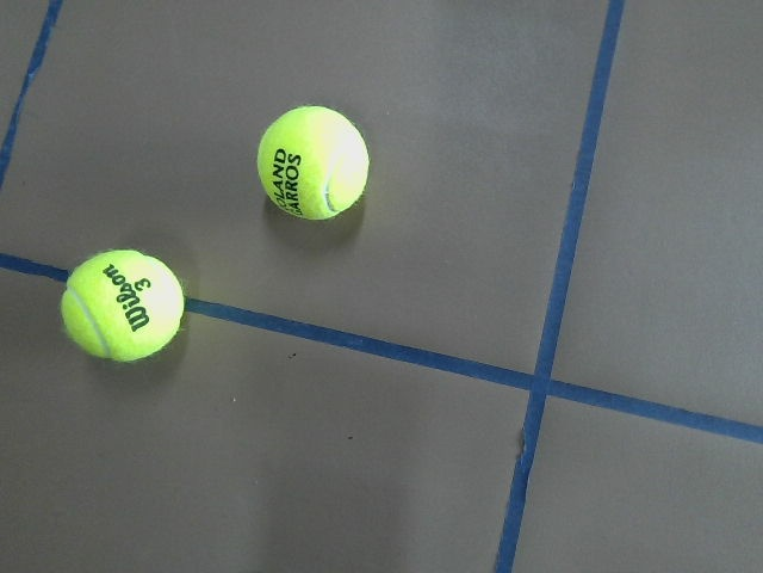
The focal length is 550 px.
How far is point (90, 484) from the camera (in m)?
0.363
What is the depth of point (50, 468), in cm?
36.6
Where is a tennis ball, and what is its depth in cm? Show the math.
Position in the image: (311, 154)
Edges: (313, 106), (313, 219)
Size in the image = 219 - 106 = 113 px
True size ≈ 6.5 cm
Distance from the camera = focal length · true size / size in the image = 550 · 6.5 / 113 = 31.6 cm
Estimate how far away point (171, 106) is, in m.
0.391
